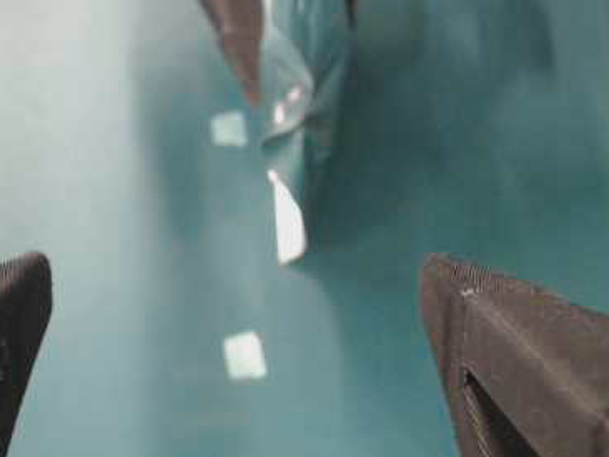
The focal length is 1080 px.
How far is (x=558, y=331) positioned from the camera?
114 millimetres

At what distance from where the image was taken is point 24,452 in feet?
1.166

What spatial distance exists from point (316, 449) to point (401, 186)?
3.97 inches

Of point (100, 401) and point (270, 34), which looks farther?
point (100, 401)

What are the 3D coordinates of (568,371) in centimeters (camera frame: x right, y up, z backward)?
(2.5, -1.3, -10.2)

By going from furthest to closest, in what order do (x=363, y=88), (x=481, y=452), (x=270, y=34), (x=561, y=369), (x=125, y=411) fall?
1. (x=363, y=88)
2. (x=125, y=411)
3. (x=270, y=34)
4. (x=481, y=452)
5. (x=561, y=369)

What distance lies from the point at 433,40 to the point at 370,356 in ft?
0.420

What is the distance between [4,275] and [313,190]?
0.734 ft

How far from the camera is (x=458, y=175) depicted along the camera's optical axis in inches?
15.68

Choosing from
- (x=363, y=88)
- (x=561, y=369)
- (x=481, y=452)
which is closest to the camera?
(x=561, y=369)

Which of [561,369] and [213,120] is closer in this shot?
[561,369]

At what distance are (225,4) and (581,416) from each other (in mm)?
268

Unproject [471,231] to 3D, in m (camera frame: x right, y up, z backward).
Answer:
(0.060, -0.001, -0.390)

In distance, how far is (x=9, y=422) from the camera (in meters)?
0.137

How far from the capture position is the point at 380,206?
1.288ft

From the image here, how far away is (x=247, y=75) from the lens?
354 millimetres

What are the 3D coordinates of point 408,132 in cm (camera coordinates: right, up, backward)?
(3.8, 3.6, -40.4)

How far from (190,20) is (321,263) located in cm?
11.1

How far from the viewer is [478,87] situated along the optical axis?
1.352 ft

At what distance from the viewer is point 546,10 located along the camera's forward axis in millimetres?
426

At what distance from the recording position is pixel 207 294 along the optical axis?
1.240ft

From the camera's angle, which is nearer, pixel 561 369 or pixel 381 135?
pixel 561 369

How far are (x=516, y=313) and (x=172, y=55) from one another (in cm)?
31.1
